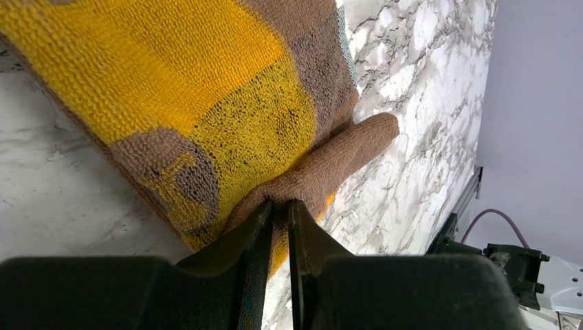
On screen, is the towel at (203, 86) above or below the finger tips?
In the 2D image, the towel at (203, 86) is above the finger tips.
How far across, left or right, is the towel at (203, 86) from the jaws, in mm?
Should be 24 millimeters to the left.
